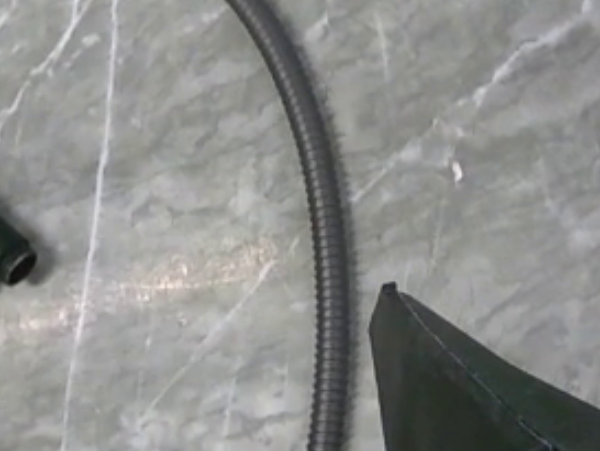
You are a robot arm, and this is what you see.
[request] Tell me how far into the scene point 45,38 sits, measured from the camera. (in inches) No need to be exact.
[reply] about 16 in
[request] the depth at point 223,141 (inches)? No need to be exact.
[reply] about 15 in
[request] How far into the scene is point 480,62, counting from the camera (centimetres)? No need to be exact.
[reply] about 35 cm
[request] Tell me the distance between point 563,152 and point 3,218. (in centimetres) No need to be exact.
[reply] about 25 cm
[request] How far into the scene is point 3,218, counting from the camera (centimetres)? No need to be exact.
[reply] about 39 cm
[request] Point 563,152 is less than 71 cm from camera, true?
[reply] yes
